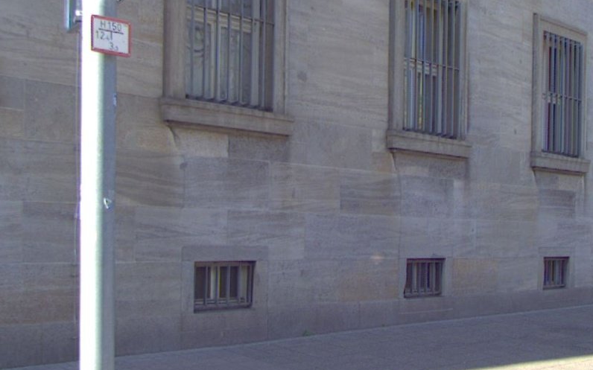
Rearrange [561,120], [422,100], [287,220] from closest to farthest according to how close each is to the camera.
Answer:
[287,220] < [422,100] < [561,120]

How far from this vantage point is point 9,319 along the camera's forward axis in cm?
666

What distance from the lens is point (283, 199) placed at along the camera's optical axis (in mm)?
8667

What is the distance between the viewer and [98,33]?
4261mm

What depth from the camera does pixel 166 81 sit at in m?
7.78

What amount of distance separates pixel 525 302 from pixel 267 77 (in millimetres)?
5835

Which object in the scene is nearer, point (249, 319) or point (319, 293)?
point (249, 319)

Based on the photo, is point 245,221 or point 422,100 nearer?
point 245,221

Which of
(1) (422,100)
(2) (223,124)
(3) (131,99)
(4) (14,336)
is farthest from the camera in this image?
(1) (422,100)

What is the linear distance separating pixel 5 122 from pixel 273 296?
11.3ft

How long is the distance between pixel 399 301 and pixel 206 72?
3.90 m

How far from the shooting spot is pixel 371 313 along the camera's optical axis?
9.49 m

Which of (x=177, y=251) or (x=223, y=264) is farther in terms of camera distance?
(x=223, y=264)

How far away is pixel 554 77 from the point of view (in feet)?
40.1

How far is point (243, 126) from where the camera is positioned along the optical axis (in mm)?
8275

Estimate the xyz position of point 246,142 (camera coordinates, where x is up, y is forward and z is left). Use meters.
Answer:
(0.46, 8.38, 0.56)

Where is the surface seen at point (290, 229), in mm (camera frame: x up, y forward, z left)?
(-512, 8718, 58)

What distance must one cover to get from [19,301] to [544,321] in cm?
709

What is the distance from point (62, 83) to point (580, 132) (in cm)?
919

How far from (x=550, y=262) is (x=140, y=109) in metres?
8.02

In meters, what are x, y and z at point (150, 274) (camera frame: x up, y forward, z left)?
(-0.88, 7.57, 1.49)

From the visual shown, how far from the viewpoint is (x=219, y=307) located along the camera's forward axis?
814 centimetres

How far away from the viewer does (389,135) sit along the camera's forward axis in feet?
32.1
